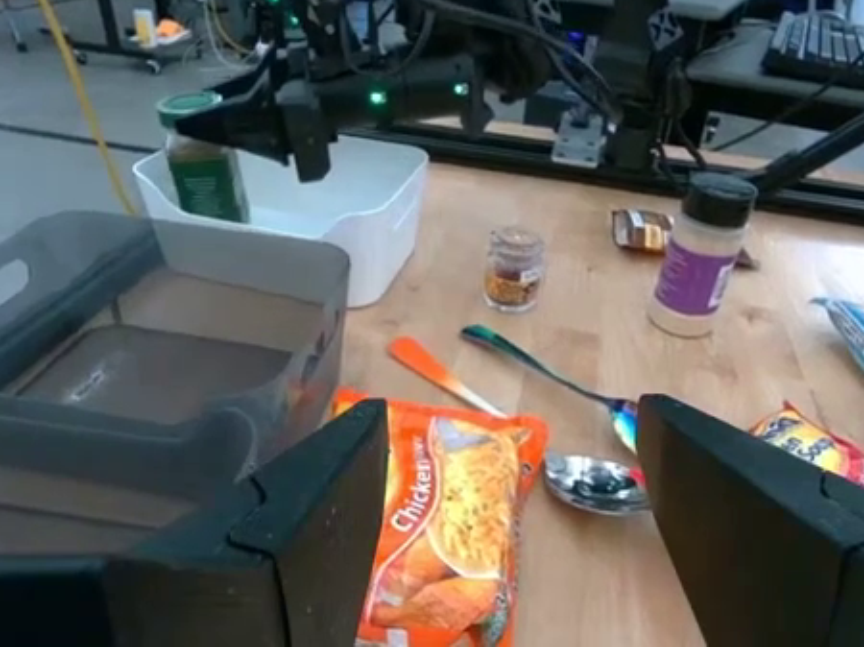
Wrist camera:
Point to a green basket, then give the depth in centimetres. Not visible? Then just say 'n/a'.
n/a
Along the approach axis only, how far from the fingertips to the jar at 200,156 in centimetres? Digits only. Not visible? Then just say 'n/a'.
34.7
